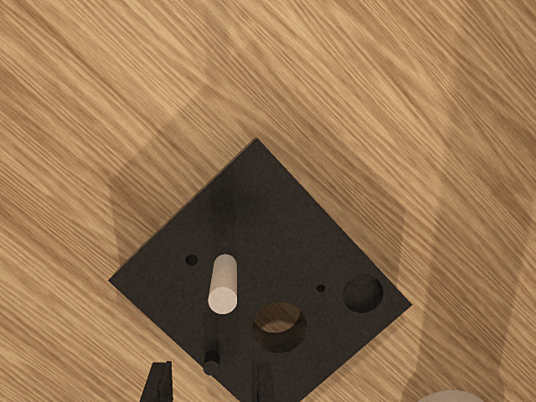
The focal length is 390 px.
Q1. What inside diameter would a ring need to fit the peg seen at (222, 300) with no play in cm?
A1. 1.6

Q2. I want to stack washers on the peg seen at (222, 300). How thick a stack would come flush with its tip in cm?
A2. 6.0

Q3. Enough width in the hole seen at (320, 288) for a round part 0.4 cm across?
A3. Yes

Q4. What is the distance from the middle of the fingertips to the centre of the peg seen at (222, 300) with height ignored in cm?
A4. 0.7

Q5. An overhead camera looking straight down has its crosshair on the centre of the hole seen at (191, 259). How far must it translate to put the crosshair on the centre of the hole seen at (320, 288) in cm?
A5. 9.6

